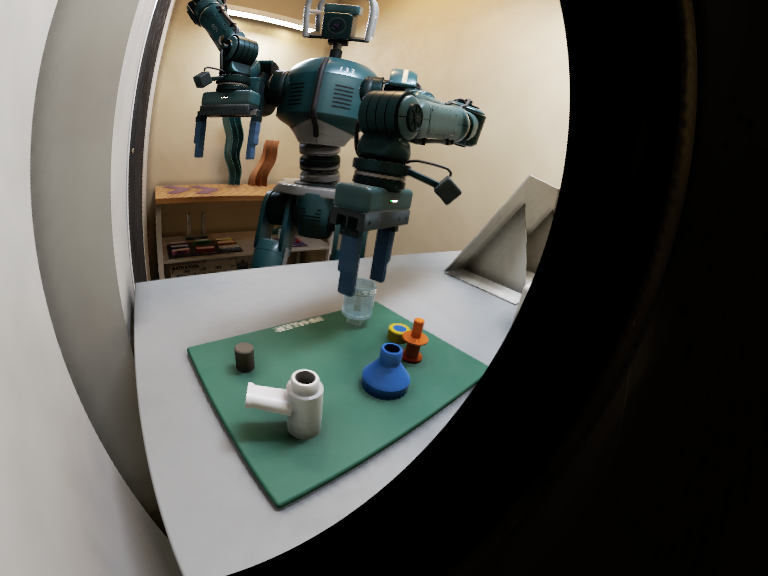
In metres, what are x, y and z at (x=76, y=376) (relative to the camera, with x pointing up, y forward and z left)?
(-0.121, 0.276, 0.419)

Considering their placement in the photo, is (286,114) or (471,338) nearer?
(471,338)

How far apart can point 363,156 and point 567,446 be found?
4.190 feet

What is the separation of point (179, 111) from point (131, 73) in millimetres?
1691

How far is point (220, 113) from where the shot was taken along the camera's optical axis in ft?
1.562

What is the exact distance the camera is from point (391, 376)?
298 millimetres

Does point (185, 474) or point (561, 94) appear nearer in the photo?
point (185, 474)

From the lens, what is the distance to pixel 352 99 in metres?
0.735

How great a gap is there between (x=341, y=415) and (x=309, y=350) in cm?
10.7

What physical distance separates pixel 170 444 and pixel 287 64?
7.733ft

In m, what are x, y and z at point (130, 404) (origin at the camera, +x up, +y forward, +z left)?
(-0.173, 0.346, 0.377)

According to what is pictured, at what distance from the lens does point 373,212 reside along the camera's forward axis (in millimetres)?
340

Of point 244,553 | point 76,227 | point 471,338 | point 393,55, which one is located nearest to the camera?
point 244,553

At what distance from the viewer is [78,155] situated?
0.209m

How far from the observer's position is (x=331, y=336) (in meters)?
0.392

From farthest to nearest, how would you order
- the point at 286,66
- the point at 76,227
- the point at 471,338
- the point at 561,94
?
the point at 286,66
the point at 561,94
the point at 471,338
the point at 76,227

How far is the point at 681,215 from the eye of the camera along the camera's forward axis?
0.616 metres

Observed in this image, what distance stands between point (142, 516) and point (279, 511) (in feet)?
0.987

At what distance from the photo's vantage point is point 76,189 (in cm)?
22.2

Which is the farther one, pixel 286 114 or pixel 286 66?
pixel 286 66

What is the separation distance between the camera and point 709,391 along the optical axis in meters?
0.081

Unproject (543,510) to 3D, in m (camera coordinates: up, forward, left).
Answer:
(-0.429, 0.454, -0.308)

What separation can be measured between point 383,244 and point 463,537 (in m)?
0.369
